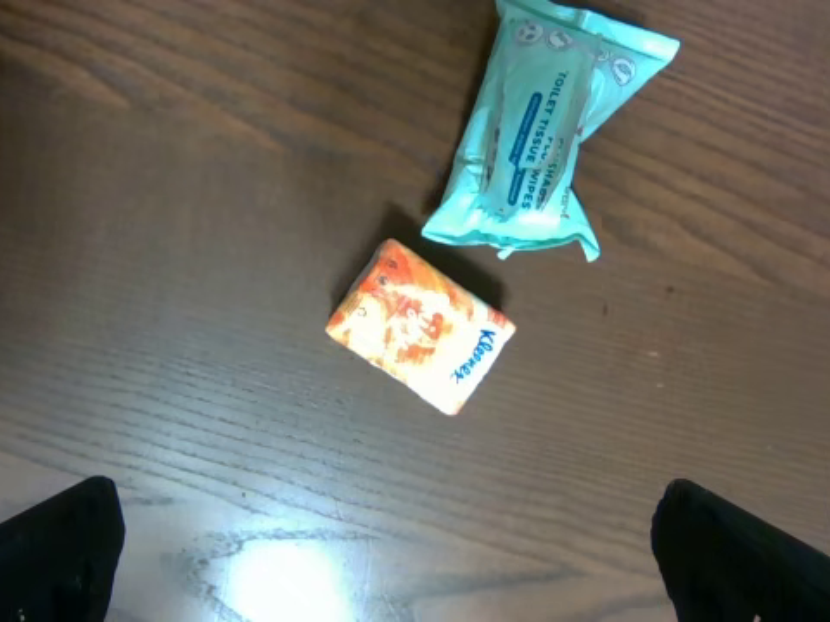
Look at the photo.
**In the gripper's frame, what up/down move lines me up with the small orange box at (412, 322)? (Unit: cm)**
down: 4.4 cm

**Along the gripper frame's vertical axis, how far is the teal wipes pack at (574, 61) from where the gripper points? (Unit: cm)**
up: 6.4 cm

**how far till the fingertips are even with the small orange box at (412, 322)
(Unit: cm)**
15.7 cm

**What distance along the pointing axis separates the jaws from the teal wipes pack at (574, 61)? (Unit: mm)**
195 mm

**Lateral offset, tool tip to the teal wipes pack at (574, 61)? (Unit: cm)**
right: 8.2 cm

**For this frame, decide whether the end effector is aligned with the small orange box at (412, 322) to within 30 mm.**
no

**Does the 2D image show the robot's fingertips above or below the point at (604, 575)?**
above

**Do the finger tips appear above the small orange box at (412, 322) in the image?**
no

